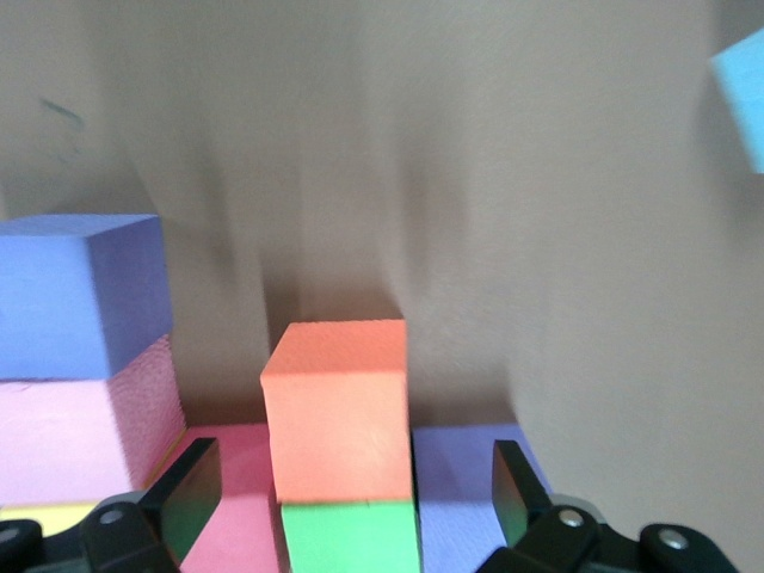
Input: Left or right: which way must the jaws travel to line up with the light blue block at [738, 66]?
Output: Right!
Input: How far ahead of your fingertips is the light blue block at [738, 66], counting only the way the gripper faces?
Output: Looks like 5.0 centimeters.
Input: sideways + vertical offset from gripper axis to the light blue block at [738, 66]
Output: Move the gripper 16.4 centimeters right and 15.7 centimeters up.
